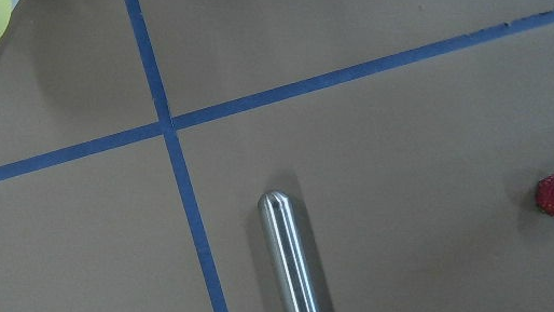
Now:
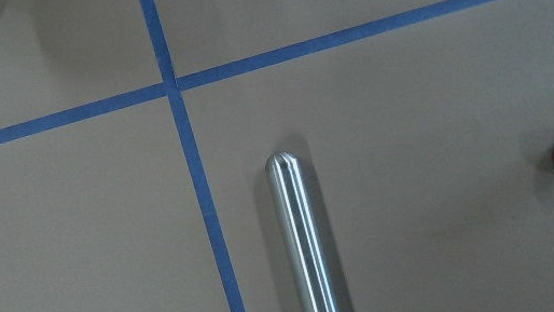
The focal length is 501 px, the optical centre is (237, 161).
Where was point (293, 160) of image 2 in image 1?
[285, 199]
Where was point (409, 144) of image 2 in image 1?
[396, 182]
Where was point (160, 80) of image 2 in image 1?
[155, 119]
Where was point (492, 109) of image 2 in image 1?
[476, 149]
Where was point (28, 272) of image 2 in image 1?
[26, 306]
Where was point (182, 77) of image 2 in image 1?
[178, 116]
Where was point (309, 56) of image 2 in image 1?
[301, 97]
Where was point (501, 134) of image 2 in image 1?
[486, 173]
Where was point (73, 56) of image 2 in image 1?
[72, 96]
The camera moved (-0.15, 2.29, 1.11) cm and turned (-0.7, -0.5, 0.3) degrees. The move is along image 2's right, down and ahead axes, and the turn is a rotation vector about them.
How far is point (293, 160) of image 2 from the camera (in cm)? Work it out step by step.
Match in image 1: (285, 199)
Lens distortion: small
Without the rotation = (285, 199) rotated by (0.7, 0.5, -0.3) degrees = (290, 193)
Parallax in y = 193 - 160 = 33 px
Pixels from centre = 193 - 161 = 32 px
Depth = (focal length × move down - pixels from centre × move ahead) / parallax = (501 × 2.29 - 32 × 1.11) / 33 = (1147.29 - 35.52) / 33 = 1111.77 / 33 = 33.7 cm
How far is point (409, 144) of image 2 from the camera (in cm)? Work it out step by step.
Match in image 1: (396, 182)
Lens distortion: small
Without the rotation = (396, 182) rotated by (0.7, 0.5, -0.3) degrees = (401, 175)
Parallax in y = 175 - 144 = 31 px
Pixels from centre = 175 - 161 = 14 px
Depth = (focal length × move down - pixels from centre × move ahead) / parallax = (501 × 2.29 - 14 × 1.11) / 31 = (1147.29 - 15.54) / 31 = 1131.75 / 31 = 36.5 cm
